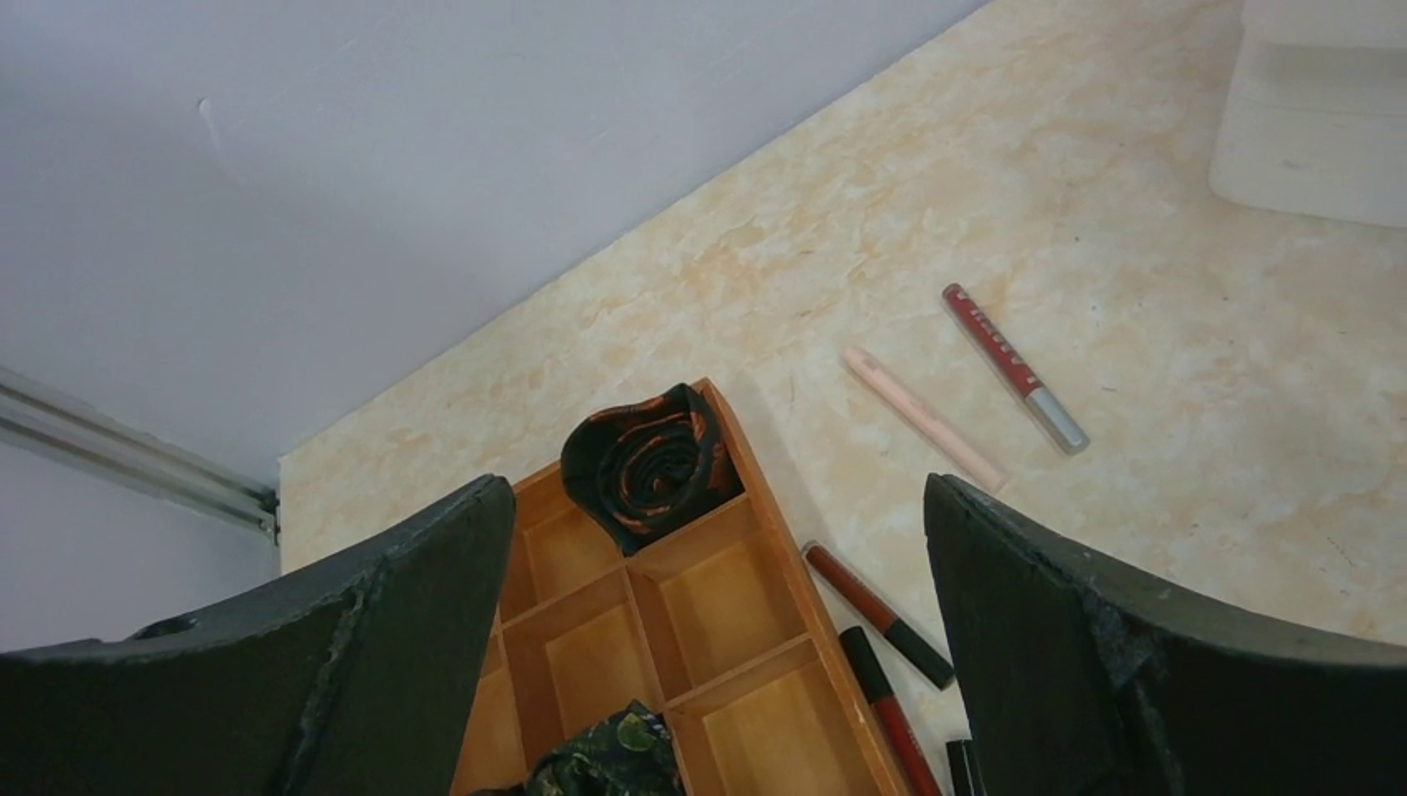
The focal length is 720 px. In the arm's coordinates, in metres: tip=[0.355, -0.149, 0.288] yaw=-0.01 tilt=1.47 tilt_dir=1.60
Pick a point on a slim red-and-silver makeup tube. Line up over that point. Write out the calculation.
Slim red-and-silver makeup tube: at (1067, 435)
Going straight down, the gripper lands at: (918, 715)
Offset right in the image ≈ 0.103 m
Offset up in the image ≈ 0.132 m
Image right, in the arm's axes = (cos(yaw), sin(yaw)) = (cos(-0.01), sin(-0.01)) = (1.000, -0.010)
Image up, in the arm's axes = (-sin(yaw), cos(yaw)) = (0.010, 1.000)
Move = offset right × image right + offset up × image up = 0.103 × (1.000, -0.010) + 0.132 × (0.010, 1.000) = (0.104, 0.131) m
Goal = tip + move = (0.355, -0.149) + (0.104, 0.131) = (0.459, -0.018) m
Length of the move = √(0.104² + 0.131²) = 0.167 m
Lined up before the move (within 0.02 m)? 0.167 ≥ 0.02, so no
